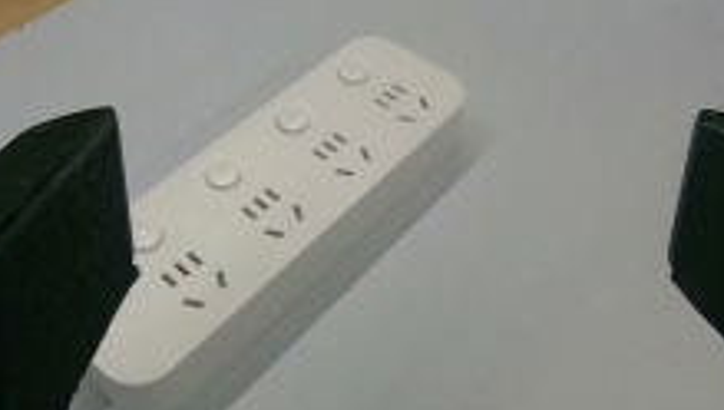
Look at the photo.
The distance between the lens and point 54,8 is 44.3 centimeters.
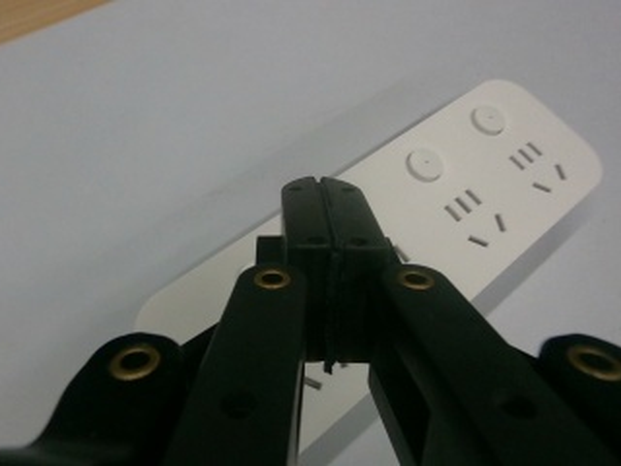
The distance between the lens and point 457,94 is 24.3 centimeters.
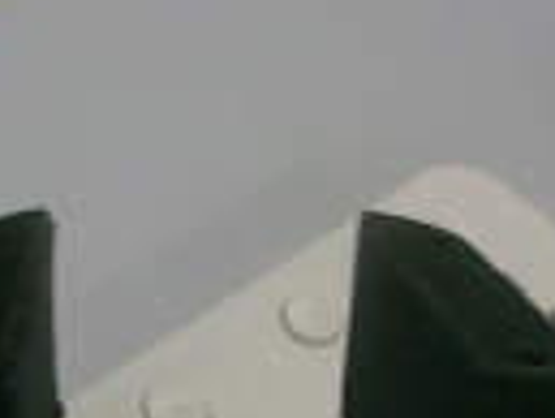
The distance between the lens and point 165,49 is 33.3 centimeters.
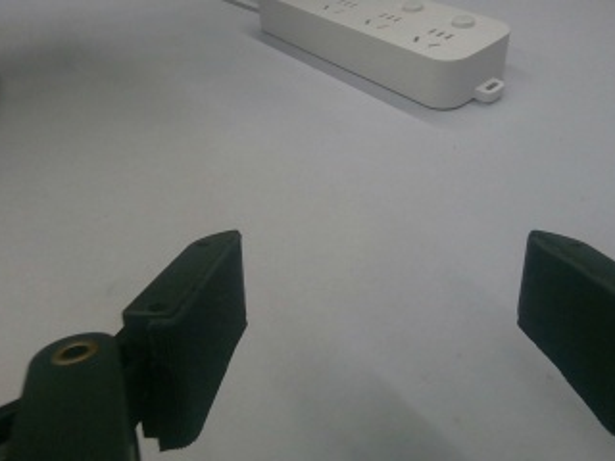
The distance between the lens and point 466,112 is 24.2 centimeters.
